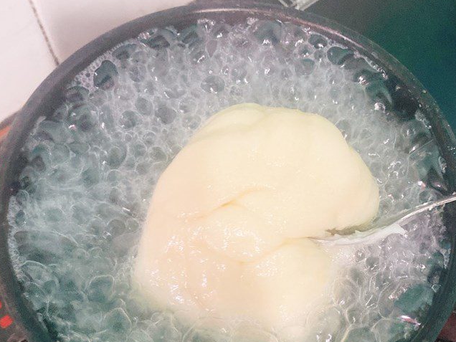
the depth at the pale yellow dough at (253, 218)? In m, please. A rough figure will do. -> ~0.41 m
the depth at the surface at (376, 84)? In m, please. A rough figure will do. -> ~0.46 m
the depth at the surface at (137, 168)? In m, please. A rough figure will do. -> ~0.47 m
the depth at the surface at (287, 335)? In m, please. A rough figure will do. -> ~0.42 m
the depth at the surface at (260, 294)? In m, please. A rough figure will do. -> ~0.42 m
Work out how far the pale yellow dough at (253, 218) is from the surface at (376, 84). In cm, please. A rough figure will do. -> ~11 cm
